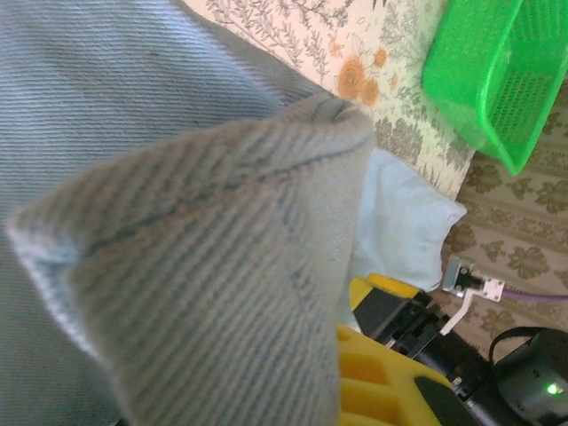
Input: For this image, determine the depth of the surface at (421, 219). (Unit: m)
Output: ~0.623 metres
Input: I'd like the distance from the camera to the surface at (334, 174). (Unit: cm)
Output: ~7.6 centimetres
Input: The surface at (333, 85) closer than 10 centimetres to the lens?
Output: no
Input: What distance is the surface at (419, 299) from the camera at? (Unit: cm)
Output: ~38.9 centimetres
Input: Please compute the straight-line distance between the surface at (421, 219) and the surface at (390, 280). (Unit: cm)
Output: ~23.5 centimetres
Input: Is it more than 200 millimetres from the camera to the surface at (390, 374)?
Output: no
